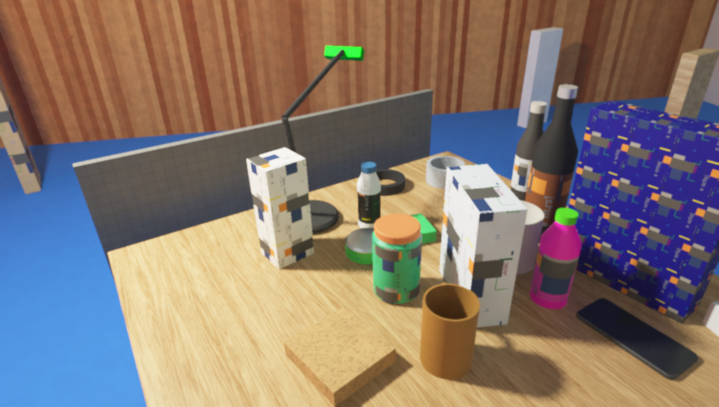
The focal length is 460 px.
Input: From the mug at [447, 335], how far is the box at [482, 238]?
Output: 0.139 metres
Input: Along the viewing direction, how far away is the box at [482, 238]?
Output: 0.626 metres
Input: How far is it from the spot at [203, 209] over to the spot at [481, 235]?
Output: 0.712 metres
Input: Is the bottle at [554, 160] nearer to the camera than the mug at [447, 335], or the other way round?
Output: the mug
